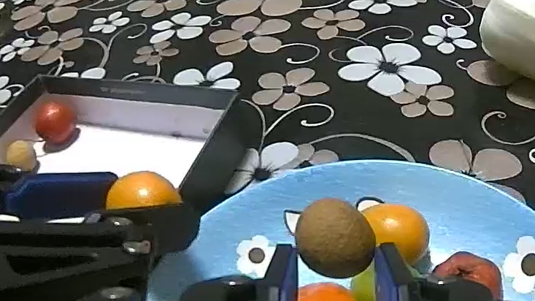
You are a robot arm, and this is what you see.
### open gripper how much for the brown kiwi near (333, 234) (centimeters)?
Probably around 2.2 cm.

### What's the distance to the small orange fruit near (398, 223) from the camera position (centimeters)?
The small orange fruit near (398, 223) sits about 25.0 cm away.

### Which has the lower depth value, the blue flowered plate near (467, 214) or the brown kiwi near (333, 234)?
the brown kiwi

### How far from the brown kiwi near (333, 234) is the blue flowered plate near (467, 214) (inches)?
Just about 5.4 in.

